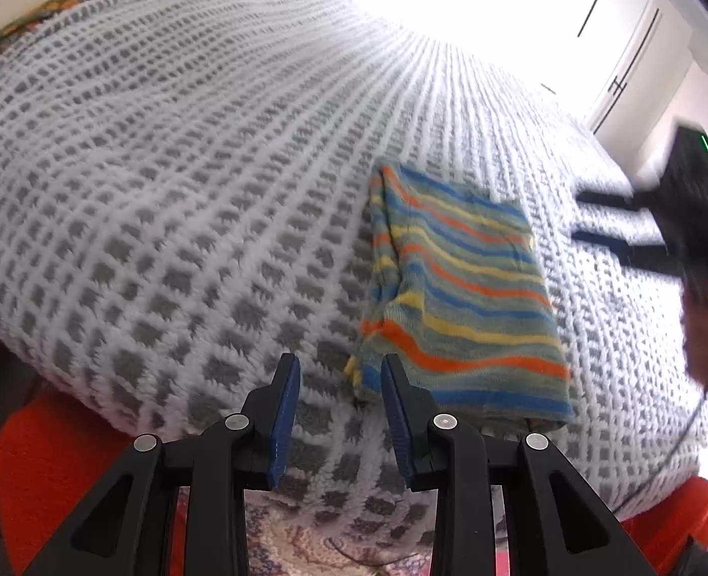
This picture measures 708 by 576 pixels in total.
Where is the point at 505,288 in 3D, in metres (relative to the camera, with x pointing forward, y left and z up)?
(0.265, -0.140, -0.001)

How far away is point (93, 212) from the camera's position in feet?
0.62

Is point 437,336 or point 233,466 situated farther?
point 437,336

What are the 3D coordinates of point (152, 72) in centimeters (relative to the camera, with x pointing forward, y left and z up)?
(32.3, 31.0, 33.9)

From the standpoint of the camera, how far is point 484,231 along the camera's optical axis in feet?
1.02

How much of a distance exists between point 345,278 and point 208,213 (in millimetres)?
123

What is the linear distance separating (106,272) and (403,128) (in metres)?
0.41

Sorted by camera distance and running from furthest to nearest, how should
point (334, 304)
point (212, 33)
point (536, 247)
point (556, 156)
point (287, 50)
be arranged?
point (556, 156) > point (287, 50) > point (212, 33) > point (536, 247) > point (334, 304)

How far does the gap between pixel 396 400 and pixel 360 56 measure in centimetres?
75.7

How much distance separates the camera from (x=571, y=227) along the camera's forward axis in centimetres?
39.5

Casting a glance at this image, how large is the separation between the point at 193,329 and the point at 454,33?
250.0cm

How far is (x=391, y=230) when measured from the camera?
0.881 ft

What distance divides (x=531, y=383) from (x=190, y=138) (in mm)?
394

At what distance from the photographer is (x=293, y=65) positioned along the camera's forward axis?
45.5 centimetres

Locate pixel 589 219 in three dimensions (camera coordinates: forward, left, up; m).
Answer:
(0.446, -0.438, 0.123)

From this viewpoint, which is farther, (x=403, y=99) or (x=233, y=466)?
(x=403, y=99)

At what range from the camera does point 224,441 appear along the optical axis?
68 millimetres

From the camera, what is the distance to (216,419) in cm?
13.8

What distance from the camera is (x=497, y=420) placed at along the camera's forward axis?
188mm

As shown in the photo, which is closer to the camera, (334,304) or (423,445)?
(423,445)

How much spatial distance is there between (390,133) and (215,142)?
0.753 feet

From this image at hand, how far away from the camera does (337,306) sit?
0.21 m

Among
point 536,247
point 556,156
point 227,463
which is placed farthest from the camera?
point 556,156
